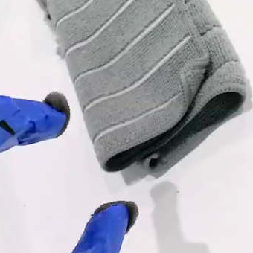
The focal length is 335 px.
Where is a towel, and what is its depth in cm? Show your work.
Position in the image: (139, 67)
Opposite edges: (75, 92), (226, 33)
Size in the image = sqrt((226 - 75)**2 + (92 - 33)**2) = 162 px
True size ~ 9.4 cm
Distance = focal length * true size / size in the image = 335 * 9.4 / 162 = 19.4 cm
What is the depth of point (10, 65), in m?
0.281
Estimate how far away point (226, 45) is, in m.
0.176
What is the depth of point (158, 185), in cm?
20.8
